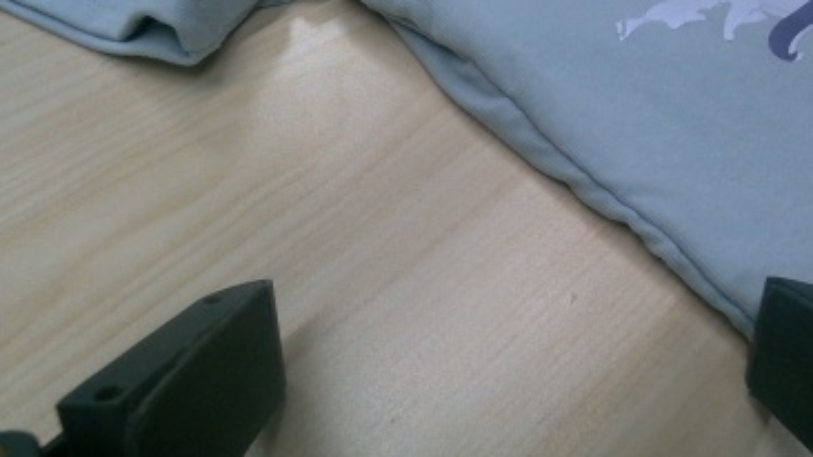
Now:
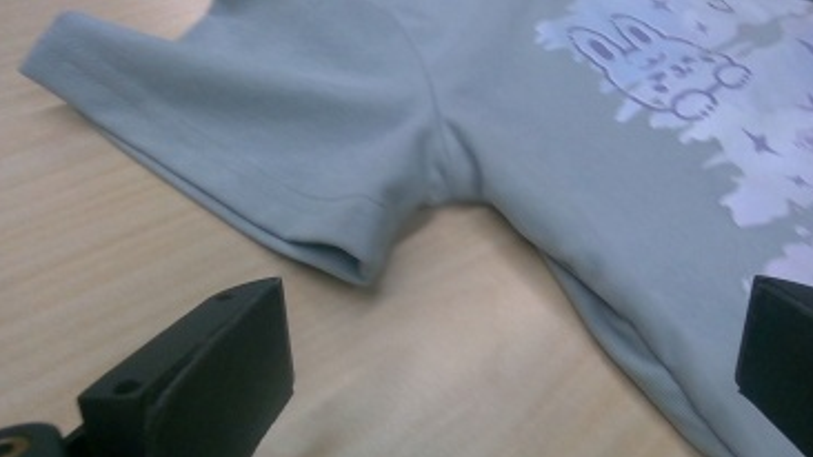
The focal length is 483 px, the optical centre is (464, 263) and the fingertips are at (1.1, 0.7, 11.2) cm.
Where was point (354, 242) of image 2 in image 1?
[162, 7]
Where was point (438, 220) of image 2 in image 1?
[289, 14]
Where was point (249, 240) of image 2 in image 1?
[86, 50]
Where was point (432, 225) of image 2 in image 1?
[283, 18]
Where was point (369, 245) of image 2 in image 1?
[181, 8]
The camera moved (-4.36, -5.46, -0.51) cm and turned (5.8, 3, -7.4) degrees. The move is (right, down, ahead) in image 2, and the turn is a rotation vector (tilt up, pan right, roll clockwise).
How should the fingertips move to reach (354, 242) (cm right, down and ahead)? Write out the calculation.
Same point in image 1: (162, 7)
Lens distortion: small
Without the rotation = (162, 7) rotated by (-5.8, -3, 7.4) degrees = (175, 23)
Parallax in y = 23 − 242 = -219 px
Pixels from centre = 23 − 263 = -240 px
Depth = (focal length × move down − pixels from centre × move ahead) / parallax = (483 × (-5.46) − (-240) × (-0.51)) / (-219) = (-2637.18 − 122.4) / (-219) = -2759.58 / (-219) = 12.6 cm
Right of the camera = (x − centre x) × depth / focal length = (354 − 464) × 12.6 / 483 = -2.9 cm
Down from the camera = (y − centre y) × depth / focal length = (242 − 263) × 12.6 / 483 = -0.5 cm
Offset = (right, down, depth) − fingertips = (-2.9, -0.5, 12.6) − (1.1, 0.7, 11.2) = (-4.0, -1.2, 1.4) cm
Is that point where the fingertips would close? no
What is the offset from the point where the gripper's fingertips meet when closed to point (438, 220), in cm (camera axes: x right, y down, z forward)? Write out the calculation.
Same point in image 1: (289, 14)
Lens distortion: small
Without the rotation = (289, 14) rotated by (-5.8, -3, 7.4) degrees = (299, 48)
Parallax in y = 48 − 220 = -172 px
Pixels from centre = 48 − 263 = -215 px
Depth = (focal length × move down − pixels from centre × move ahead) / parallax = (483 × (-5.46) − (-215) × (-0.51)) / (-172) = (-2637.18 − 109.65) / (-172) = -2746.83 / (-172) = 16.0 cm
Right of the camera = (x − centre x) × depth / focal length = (438 − 464) × 16.0 / 483 = -0.9 cm
Down from the camera = (y − centre y) × depth / focal length = (220 − 263) × 16.0 / 483 = -1.4 cm
Offset = (right, down, depth) − fingertips = (-0.9, -1.4, 16.0) − (1.1, 0.7, 11.2) = (-2.0, -2.1, 4.8) cm
Is that point where the fingertips would close? no
